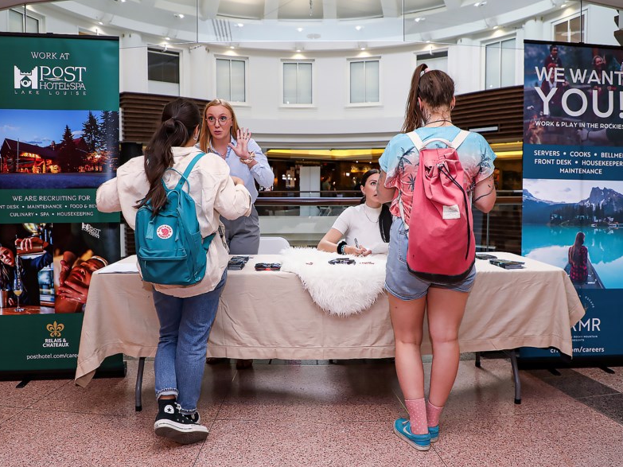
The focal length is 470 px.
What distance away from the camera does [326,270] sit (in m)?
2.45

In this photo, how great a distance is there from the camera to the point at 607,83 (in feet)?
10.5

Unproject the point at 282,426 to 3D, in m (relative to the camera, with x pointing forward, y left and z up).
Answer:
(2.37, 0.15, -0.96)

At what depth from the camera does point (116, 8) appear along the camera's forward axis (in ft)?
15.1

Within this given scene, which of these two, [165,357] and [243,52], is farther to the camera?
[243,52]

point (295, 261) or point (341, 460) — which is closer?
point (341, 460)

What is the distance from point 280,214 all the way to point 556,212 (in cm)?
289

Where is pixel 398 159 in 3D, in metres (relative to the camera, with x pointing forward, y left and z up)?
(2.05, -0.37, 0.32)

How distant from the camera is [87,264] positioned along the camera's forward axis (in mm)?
3034

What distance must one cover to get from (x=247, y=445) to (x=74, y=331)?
5.09 feet

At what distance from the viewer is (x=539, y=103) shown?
3.14 metres

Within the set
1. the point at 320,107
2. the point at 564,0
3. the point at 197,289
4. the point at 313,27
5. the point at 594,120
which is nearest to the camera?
the point at 197,289

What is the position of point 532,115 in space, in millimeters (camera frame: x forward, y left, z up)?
(3139, -1465, 781)

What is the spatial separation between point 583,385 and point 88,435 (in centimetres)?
283

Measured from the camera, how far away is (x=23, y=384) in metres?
2.94

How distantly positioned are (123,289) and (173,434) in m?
0.83

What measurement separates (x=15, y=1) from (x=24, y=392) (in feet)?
10.1

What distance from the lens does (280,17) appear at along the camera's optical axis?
5.83 meters

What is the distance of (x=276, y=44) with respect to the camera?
1308 centimetres

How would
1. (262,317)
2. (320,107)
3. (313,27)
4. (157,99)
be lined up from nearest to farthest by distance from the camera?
(262,317) → (313,27) → (157,99) → (320,107)

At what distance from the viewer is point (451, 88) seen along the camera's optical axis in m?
2.08

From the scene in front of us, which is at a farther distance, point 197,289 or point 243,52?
point 243,52

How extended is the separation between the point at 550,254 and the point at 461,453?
169cm
